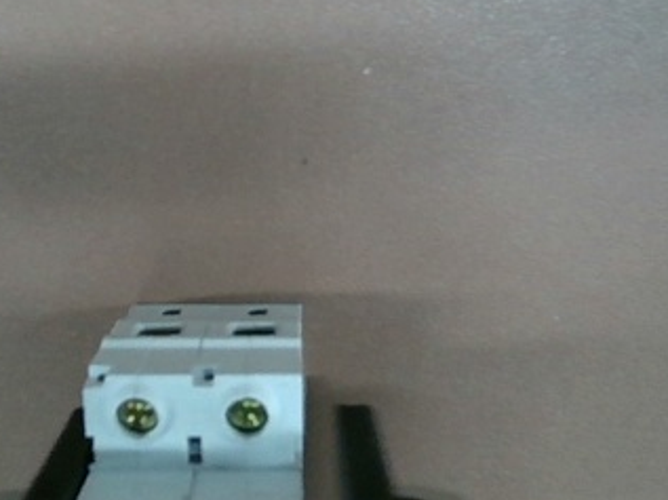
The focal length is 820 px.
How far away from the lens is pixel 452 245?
17.3cm

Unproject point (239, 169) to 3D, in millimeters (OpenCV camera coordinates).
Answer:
(-20, -17, 168)

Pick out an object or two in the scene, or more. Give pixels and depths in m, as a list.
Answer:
- circuit breaker [192, 486]: 0.133 m

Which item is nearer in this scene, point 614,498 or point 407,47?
point 407,47

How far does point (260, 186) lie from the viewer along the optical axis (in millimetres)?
169

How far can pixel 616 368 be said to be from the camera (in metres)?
0.18

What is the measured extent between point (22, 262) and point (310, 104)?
7.0 cm

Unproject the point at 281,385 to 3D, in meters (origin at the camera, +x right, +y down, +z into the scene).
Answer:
(-0.009, 0.021, 0.134)

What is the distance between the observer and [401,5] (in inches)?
6.34

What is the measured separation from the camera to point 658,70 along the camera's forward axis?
0.17 m

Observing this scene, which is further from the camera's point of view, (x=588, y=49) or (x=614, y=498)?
(x=614, y=498)

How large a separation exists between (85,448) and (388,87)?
0.09 metres

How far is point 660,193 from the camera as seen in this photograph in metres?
0.17

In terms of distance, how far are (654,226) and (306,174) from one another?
0.07 metres

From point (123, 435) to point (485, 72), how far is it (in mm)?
97

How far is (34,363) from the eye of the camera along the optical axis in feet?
0.58

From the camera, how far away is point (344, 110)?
166 mm

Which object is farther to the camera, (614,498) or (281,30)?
(614,498)
